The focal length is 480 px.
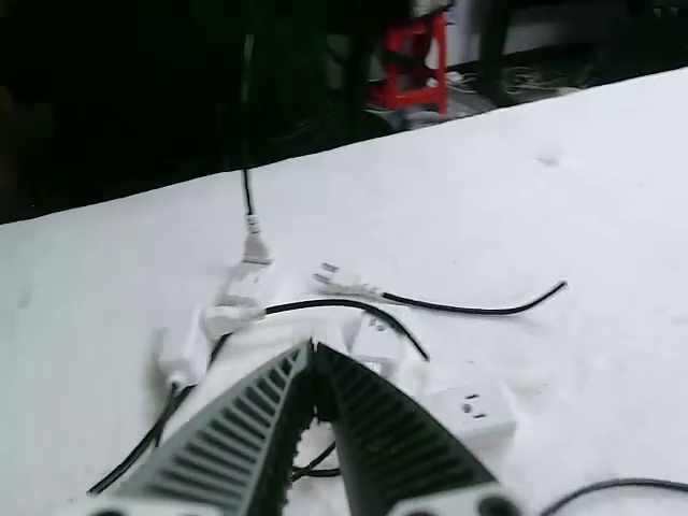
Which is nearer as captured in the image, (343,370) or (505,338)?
(343,370)

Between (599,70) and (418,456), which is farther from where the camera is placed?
(599,70)

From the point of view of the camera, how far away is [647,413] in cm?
26.8

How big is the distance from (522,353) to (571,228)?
13.9cm

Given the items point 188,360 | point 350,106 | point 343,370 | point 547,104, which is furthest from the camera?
point 350,106

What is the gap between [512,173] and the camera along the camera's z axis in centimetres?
45.4

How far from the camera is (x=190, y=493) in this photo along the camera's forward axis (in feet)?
0.258

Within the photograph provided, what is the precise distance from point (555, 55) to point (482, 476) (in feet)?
9.055

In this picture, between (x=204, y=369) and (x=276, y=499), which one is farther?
(x=204, y=369)

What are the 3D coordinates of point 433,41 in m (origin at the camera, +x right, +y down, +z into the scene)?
(0.376, -0.921, 2.061)

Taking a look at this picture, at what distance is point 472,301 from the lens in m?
0.339

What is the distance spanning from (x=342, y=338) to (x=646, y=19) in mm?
2207

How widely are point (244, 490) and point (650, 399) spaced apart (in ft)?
0.899

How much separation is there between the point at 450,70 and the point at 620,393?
7.919 ft

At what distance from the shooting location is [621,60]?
2053 mm

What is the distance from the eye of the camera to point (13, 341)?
0.344m

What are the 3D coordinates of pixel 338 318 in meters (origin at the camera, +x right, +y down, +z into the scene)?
(-0.005, 0.041, 0.337)

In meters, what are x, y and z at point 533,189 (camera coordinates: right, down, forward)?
(0.168, -0.062, 0.433)

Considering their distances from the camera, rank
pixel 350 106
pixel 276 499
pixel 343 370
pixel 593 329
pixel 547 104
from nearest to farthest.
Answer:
1. pixel 276 499
2. pixel 343 370
3. pixel 593 329
4. pixel 547 104
5. pixel 350 106

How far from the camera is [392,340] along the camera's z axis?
292 millimetres

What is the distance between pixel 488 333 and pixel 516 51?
2450 millimetres

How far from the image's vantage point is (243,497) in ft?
0.256

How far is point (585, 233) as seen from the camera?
0.383 meters
